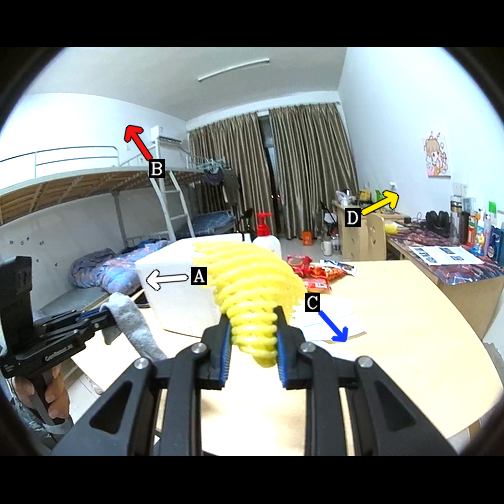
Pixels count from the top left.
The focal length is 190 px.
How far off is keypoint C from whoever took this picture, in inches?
11.1 in.
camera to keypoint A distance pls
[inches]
12.7 in.
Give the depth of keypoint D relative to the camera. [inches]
59.8 in.
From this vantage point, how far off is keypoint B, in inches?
81.5 in.
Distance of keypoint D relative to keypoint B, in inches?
148.8 in.
